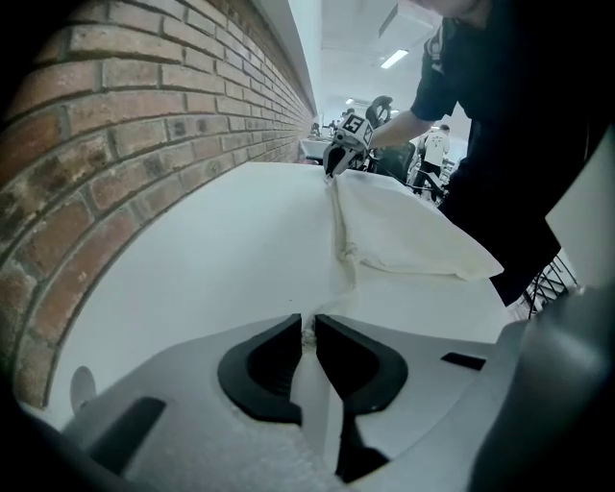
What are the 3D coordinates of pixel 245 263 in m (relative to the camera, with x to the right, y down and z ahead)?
(-0.069, 0.023, 0.154)

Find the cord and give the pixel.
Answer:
(307, 330)

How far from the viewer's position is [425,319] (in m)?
0.113

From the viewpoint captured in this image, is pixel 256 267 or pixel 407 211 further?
pixel 407 211

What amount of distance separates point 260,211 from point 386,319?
0.230 m

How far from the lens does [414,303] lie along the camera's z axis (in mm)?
128

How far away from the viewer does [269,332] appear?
79 millimetres

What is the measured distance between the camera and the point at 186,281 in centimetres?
12.8

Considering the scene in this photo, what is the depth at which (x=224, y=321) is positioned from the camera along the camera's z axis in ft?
0.347

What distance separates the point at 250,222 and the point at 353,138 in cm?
37.3

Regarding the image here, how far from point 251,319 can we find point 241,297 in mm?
24

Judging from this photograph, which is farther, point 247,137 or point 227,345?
point 247,137

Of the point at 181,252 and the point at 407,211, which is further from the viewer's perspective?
the point at 407,211

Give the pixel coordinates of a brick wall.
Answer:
[115, 144]

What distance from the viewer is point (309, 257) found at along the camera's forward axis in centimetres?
16.8

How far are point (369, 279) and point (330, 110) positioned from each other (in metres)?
5.382

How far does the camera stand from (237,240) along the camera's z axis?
0.180 m

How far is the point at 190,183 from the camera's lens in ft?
0.903

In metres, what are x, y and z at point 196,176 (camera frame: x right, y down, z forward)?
(-0.274, -0.166, 0.289)
